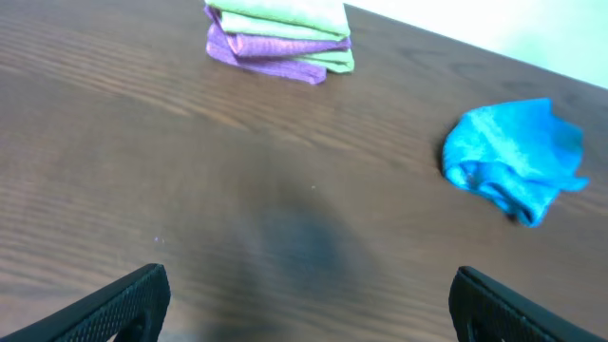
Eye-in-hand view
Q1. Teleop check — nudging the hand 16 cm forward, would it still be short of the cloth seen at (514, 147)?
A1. yes

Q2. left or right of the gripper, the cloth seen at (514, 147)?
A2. right

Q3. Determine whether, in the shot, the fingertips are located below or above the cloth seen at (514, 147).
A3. below

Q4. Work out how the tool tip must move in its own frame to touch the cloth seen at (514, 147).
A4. right 27.3 cm, down 7.5 cm, forward 30.4 cm

